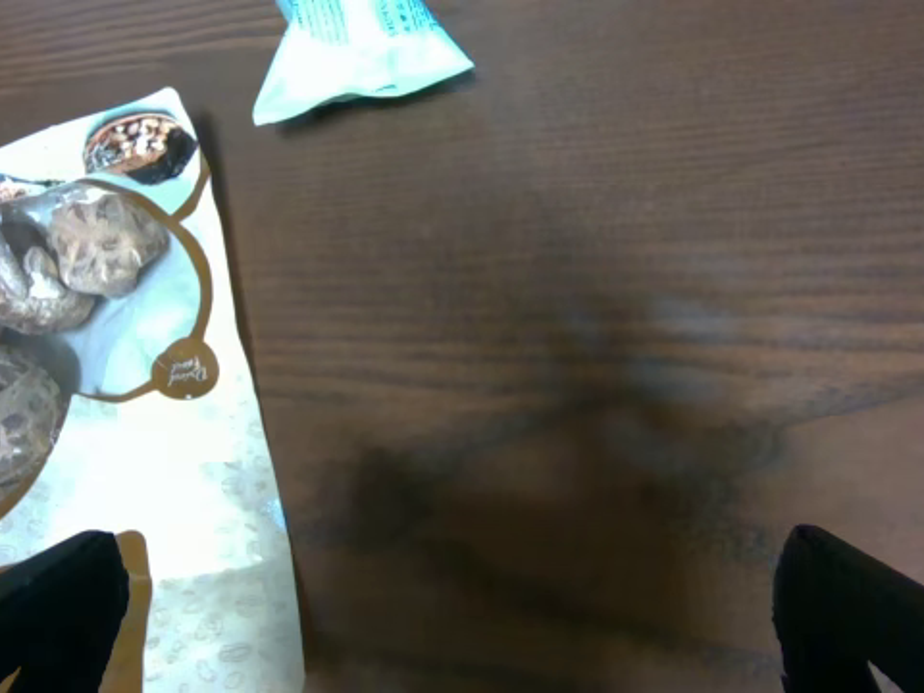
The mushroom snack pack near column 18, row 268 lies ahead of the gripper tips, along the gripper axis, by 13.4 centimetres.
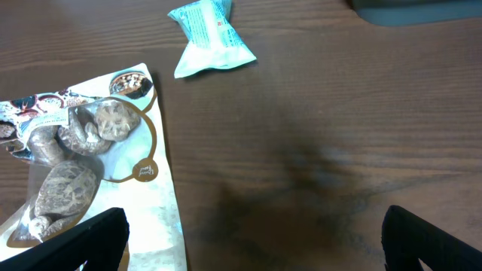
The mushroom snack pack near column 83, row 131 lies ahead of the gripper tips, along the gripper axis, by 13.0 centimetres.
